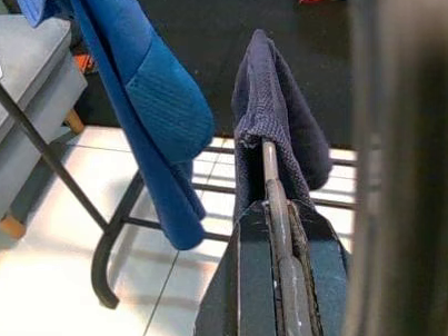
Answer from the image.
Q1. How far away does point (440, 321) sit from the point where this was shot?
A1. 68 millimeters

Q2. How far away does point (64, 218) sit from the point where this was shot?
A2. 1131 millimeters

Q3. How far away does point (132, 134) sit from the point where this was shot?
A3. 396 millimeters

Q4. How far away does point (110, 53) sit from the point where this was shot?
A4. 350 millimeters

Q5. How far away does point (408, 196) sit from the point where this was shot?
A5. 66 millimeters

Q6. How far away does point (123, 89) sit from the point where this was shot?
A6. 365 millimeters

